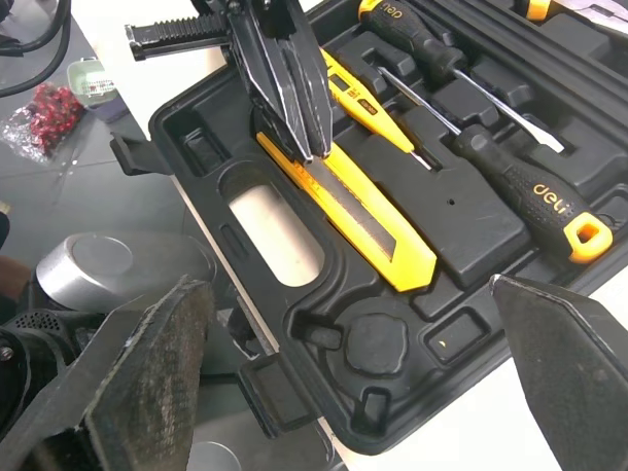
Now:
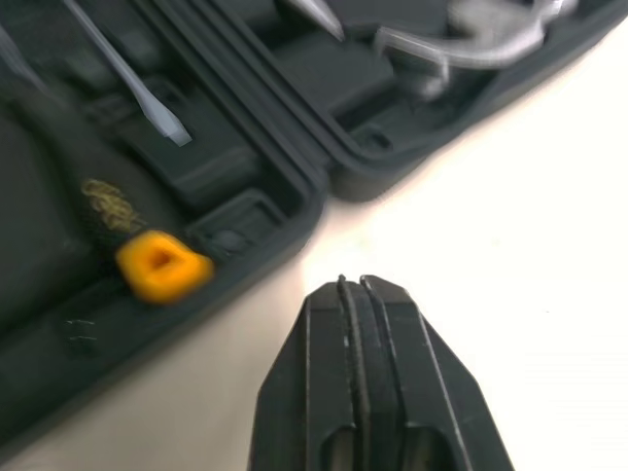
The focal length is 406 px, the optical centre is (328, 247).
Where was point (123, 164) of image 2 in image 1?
[539, 174]
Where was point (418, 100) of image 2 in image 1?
out of view
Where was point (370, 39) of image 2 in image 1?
out of view
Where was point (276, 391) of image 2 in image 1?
on the gripper
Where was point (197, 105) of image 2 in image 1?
[572, 128]
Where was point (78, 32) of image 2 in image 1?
[474, 92]
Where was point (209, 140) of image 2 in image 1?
[590, 151]
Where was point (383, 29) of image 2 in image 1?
out of view
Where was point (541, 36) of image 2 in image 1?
out of view
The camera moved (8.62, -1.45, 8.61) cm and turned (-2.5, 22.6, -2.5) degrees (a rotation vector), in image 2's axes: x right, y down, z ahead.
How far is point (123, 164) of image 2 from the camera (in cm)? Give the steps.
In image 1: (539, 174)
Lens distortion: small
Without the rotation = (539, 174) rotated by (2.5, -22.6, 2.5) degrees = (366, 170)
Shift in x = 366 - 123 = 243 px
Pixels from centre = 366 - 328 = 38 px
Depth = (focal length · move right - pixels from centre · move ahead) / shift = (406 · 8.62 - 38 · 8.61) / 243 = (3499.72 - 327.18) / 243 = 3172.54 / 243 = 13.1 cm
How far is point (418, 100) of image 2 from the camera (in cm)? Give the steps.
In image 1: out of view, so can't triangulate
Estimated depth ≈ 16.5 cm
